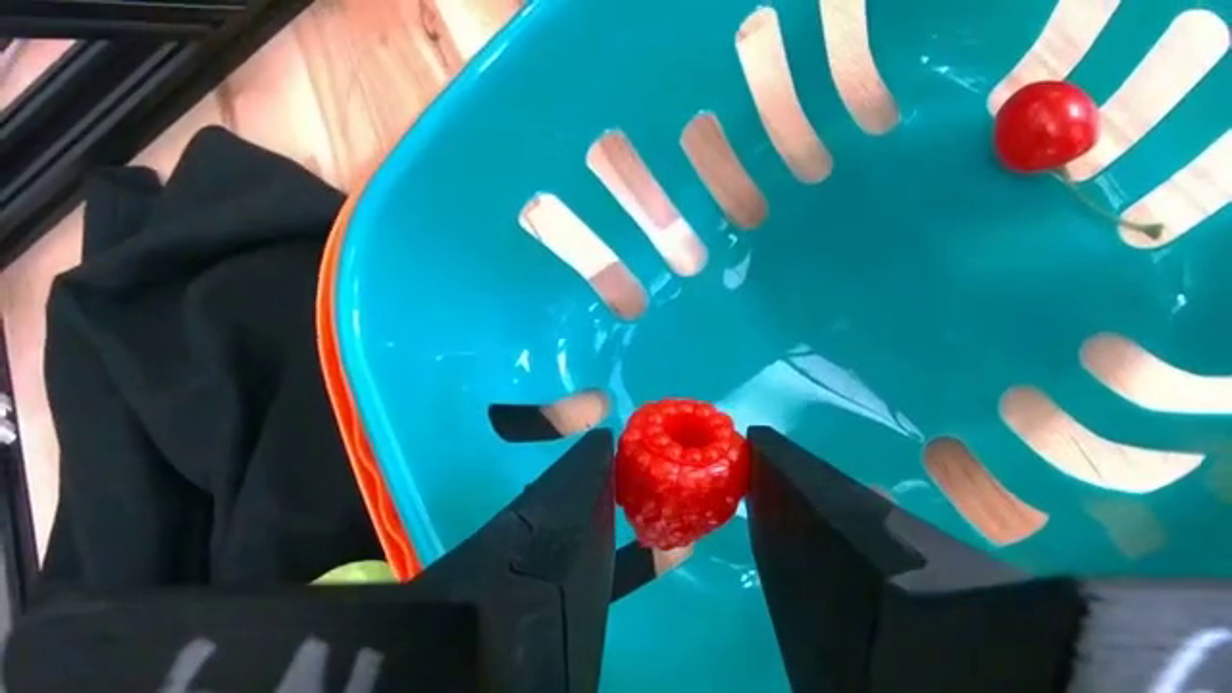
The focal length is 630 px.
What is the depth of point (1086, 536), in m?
0.17
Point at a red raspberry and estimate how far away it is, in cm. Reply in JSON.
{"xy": [678, 468], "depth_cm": 9.8}
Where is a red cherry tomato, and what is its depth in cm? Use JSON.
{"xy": [1042, 126], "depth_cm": 17.5}
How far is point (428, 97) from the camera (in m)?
0.28
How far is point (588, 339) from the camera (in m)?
0.22
